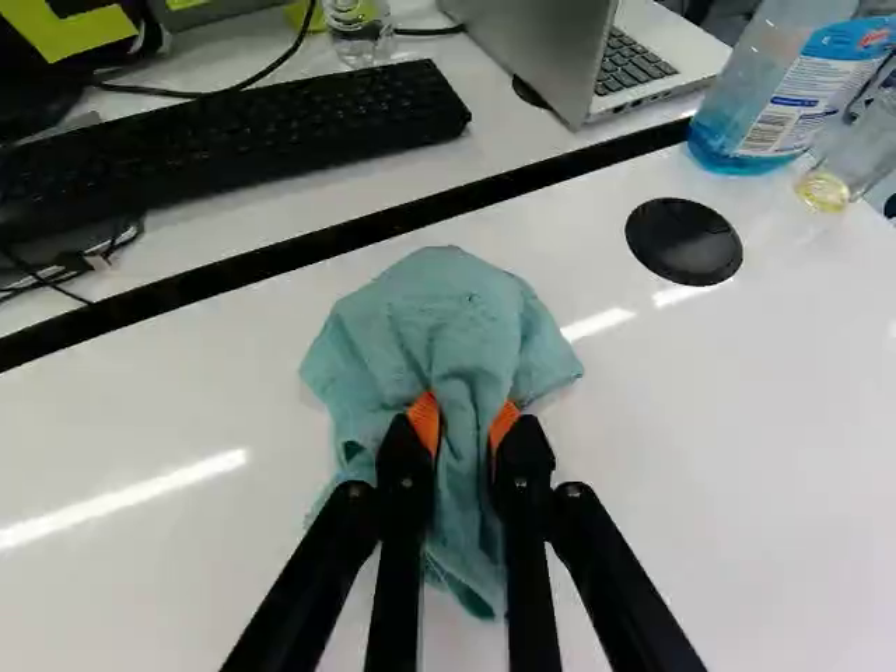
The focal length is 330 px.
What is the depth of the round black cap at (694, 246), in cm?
24.9
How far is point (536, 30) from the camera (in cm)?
28.4
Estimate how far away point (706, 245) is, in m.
0.261
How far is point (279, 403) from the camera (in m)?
0.213
